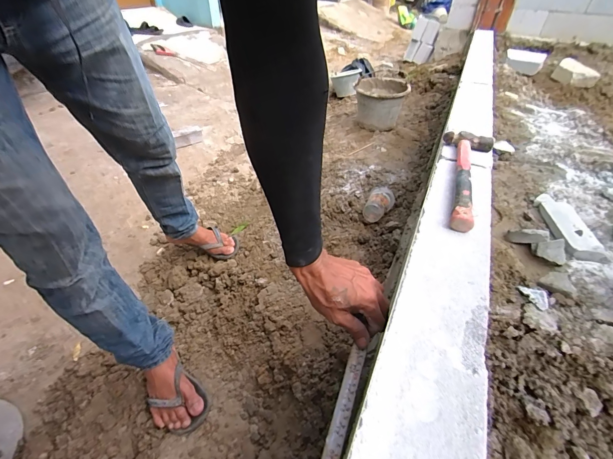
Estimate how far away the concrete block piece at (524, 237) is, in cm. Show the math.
Edges: (504, 236), (550, 236)
Real size across the line of sight ≈ 11.9 cm
Apparent size = 550 - 504 = 46 px
Focal length ≈ 310 px
Depth = focal length * real size / apparent size = 310 * 11.9 / 46 = 80.2 cm
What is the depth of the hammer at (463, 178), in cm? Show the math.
Edges: (473, 133), (451, 229)
Real size across the line of sight ≈ 16.9 cm
Apparent size = sqrt((473 - 451)^2 + (229 - 133)^2) = 98 px
Depth = focal length * real size / apparent size = 310 * 16.9 / 98 = 53.5 cm
